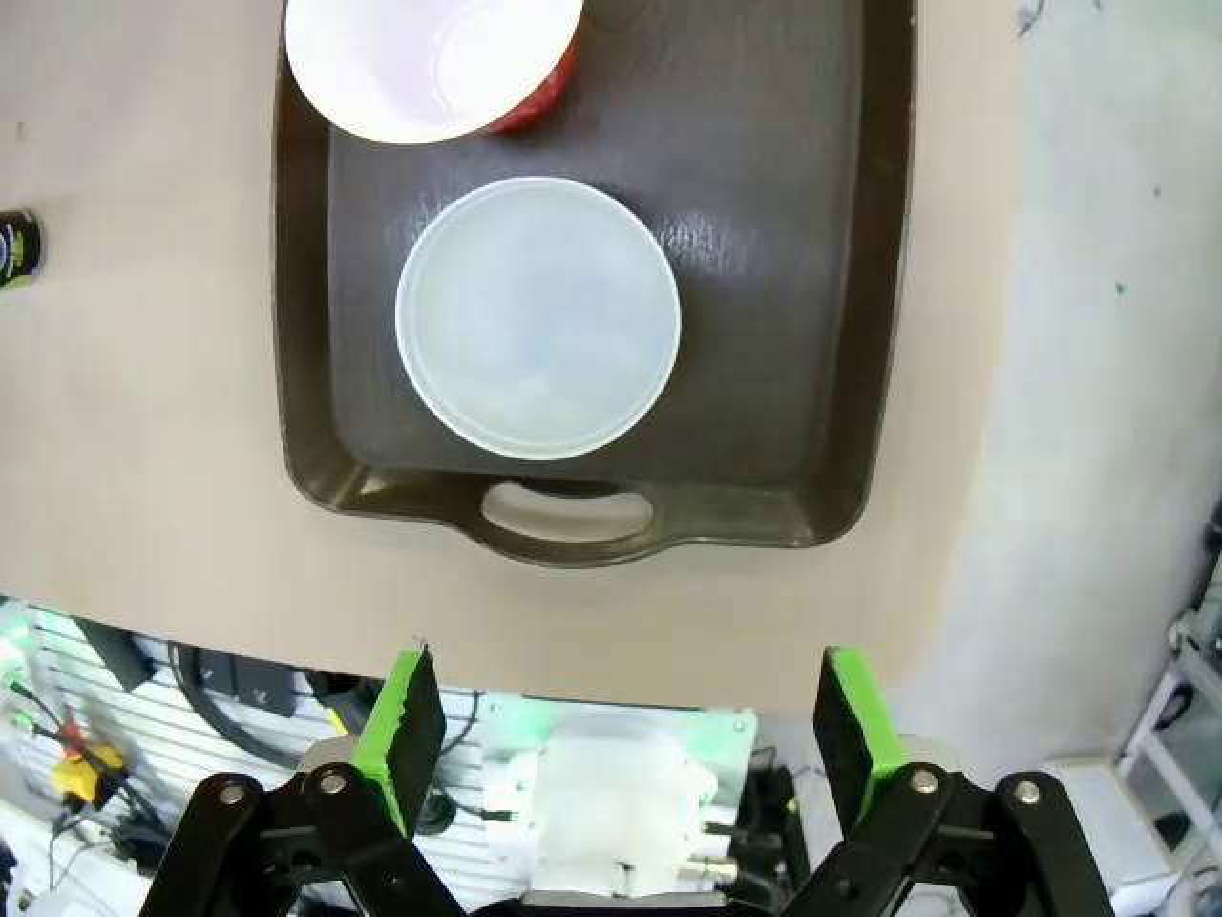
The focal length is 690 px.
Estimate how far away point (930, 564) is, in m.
0.356
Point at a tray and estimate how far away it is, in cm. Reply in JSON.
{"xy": [749, 123], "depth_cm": 28.1}
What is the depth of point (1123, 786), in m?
1.428
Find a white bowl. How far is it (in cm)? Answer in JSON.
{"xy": [537, 304], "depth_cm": 30.5}
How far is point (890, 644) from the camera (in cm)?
37.6
